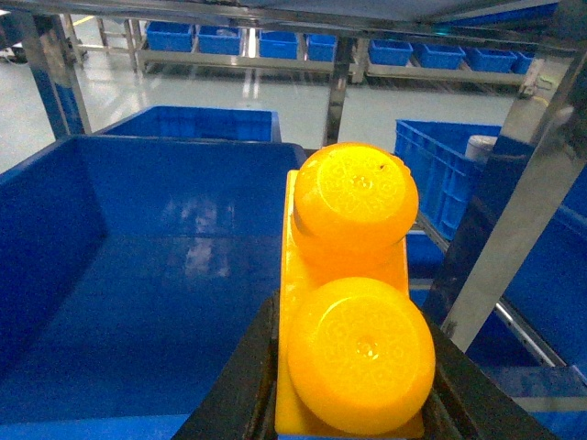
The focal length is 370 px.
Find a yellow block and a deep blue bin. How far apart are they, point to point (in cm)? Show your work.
Yellow block: at (355, 368), depth ~ 6.2 cm
Deep blue bin: at (161, 121), depth ~ 95.1 cm
Difference across the image ~ 47.6 cm
Depth difference = 95.1 - 6.2 = 88.9 cm
Distance = sqrt(difference across the image**2 + depth difference**2) = sqrt(47.6**2 + 88.9**2) = 100.8 cm
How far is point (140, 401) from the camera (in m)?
0.373
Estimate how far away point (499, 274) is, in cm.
27.1
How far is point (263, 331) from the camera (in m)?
0.075
